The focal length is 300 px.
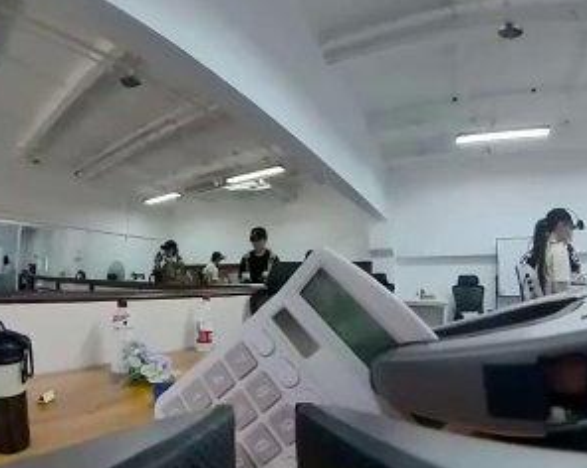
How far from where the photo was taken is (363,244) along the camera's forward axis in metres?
5.068

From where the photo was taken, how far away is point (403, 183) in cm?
485.6

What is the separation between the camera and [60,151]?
449.8 cm

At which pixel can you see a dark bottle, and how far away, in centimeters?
[0, 385], 28.2 centimeters

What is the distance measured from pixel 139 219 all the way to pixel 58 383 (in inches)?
227.84

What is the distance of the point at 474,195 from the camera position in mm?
4373

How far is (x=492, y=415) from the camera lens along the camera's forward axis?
80mm

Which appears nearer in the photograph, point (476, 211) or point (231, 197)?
point (476, 211)

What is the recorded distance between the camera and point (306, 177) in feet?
18.192

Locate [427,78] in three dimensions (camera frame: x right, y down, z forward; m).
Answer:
(1.564, -1.809, 3.229)

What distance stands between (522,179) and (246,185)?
4.402 meters

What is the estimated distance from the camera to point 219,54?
1498 mm

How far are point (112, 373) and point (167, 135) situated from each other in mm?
4356

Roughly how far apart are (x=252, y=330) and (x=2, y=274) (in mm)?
5990

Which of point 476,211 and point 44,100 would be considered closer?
point 44,100

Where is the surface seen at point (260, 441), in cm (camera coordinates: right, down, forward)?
(-1.4, 10.4, 12.9)

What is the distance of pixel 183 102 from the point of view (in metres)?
3.559

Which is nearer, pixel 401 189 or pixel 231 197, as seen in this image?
pixel 401 189
